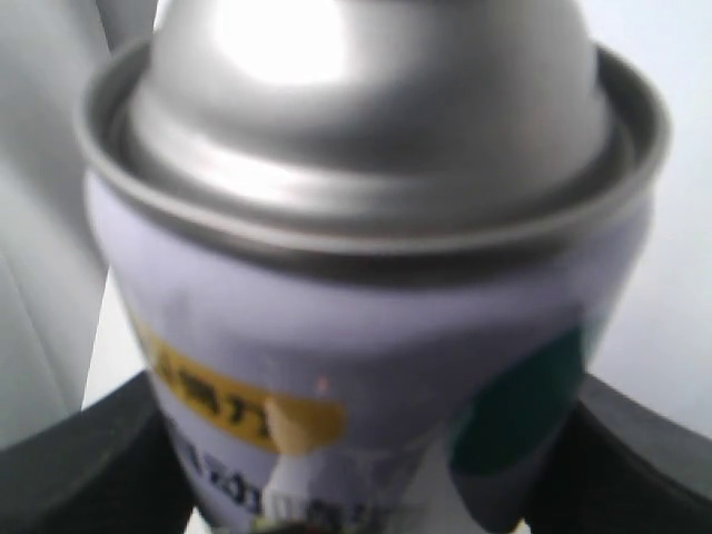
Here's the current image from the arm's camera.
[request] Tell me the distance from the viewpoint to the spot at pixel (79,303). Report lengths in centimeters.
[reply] 73 centimeters
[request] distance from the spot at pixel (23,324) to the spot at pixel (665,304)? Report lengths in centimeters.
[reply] 75 centimeters
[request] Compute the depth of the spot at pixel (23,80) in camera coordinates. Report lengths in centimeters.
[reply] 59 centimeters
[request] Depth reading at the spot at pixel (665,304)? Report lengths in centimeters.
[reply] 17 centimeters
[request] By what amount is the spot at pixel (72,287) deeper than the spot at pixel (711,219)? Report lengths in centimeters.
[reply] 56 centimeters
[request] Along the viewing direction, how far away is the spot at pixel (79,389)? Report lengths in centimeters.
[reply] 79 centimeters
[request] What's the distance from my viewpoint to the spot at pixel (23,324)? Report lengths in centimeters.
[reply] 70 centimeters
